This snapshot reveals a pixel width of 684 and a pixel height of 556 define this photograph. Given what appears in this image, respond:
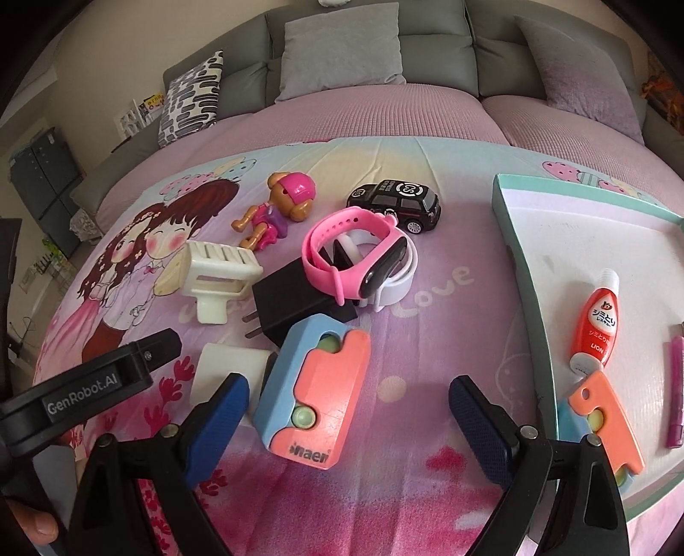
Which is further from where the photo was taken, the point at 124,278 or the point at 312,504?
the point at 124,278

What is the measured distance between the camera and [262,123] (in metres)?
0.497

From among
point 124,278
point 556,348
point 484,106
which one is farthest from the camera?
point 484,106

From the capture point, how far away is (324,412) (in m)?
0.104

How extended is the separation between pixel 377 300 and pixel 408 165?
0.563 ft

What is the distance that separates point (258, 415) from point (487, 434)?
0.090 metres

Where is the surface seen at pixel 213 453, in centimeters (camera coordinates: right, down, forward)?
(-4.6, 5.2, 7.1)

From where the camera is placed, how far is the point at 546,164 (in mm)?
207

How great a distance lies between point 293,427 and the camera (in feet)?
0.326

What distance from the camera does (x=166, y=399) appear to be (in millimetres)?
139

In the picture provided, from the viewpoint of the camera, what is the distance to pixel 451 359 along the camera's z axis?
124 mm

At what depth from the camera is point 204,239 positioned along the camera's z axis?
0.759ft

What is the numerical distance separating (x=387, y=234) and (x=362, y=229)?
0.025 metres

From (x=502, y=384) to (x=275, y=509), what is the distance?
0.127 metres

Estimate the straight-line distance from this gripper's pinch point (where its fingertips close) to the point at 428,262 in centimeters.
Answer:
8.8

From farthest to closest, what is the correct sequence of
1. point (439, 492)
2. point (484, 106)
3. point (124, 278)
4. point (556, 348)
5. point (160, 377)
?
1. point (484, 106)
2. point (124, 278)
3. point (160, 377)
4. point (556, 348)
5. point (439, 492)

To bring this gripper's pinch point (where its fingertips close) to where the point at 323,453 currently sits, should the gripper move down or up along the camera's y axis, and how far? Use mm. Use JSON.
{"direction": "down", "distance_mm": 27}

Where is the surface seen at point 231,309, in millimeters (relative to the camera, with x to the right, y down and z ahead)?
(-81, 5, 173)

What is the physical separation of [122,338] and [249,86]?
1075mm

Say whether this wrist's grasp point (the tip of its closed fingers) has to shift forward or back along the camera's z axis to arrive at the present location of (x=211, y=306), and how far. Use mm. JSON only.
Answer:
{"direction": "forward", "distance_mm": 33}

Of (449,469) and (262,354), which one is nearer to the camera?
(449,469)

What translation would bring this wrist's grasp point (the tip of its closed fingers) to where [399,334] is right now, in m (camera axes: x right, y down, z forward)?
(0.027, -0.019, 0.010)

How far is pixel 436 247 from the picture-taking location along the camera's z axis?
16.8cm

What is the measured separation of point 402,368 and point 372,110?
46.8cm

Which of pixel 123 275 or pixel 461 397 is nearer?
pixel 461 397

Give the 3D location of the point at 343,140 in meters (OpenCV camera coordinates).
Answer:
(-0.005, -0.218, 0.308)

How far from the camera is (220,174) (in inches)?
12.74
